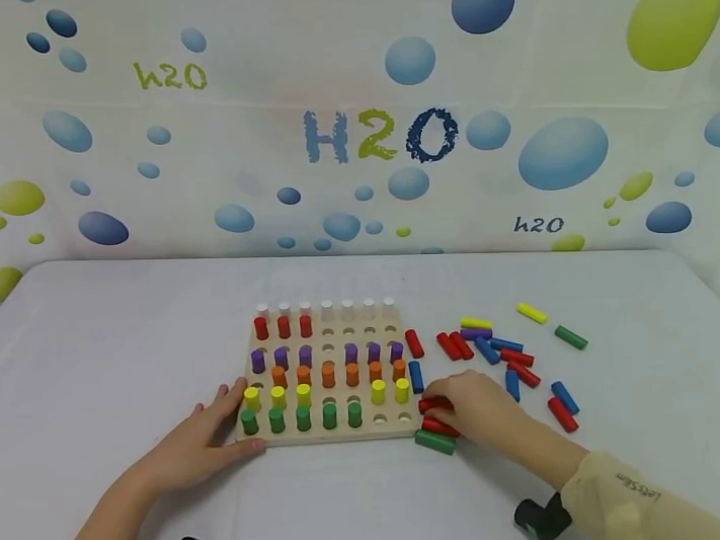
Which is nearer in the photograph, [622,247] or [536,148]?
[536,148]

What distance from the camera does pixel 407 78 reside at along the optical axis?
557 mm

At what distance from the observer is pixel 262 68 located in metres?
0.547

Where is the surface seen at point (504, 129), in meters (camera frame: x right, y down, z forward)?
(0.189, -0.204, 0.611)

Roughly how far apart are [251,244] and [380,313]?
0.839 ft

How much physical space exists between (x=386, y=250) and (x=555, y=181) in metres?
0.280

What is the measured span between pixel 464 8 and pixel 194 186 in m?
0.426

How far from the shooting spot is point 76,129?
59.5 cm

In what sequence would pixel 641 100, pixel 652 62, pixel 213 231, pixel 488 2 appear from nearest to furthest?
pixel 488 2 < pixel 652 62 < pixel 641 100 < pixel 213 231

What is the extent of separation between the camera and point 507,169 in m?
0.667

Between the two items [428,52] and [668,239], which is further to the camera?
[668,239]

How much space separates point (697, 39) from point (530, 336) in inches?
17.34

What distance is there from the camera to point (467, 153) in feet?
2.116

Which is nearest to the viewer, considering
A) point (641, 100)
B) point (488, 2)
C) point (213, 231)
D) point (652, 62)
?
point (488, 2)

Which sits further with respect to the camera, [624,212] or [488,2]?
[624,212]

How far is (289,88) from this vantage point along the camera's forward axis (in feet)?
1.844

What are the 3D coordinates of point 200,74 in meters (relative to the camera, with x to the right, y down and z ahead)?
(-0.183, -0.250, 0.552)

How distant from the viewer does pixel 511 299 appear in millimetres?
679

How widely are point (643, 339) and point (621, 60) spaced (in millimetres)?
397

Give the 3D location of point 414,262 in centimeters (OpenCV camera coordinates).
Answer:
(8.7, -1.4, 76.0)

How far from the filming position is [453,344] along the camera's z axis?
2.021ft

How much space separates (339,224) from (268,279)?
0.452 feet

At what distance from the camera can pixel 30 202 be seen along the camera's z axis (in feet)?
2.218
